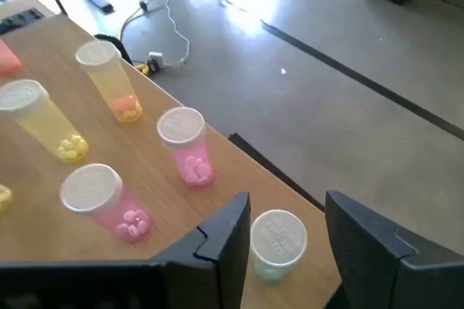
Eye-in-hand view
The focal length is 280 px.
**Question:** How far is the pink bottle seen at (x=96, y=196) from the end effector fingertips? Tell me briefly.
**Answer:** approx 9.6cm

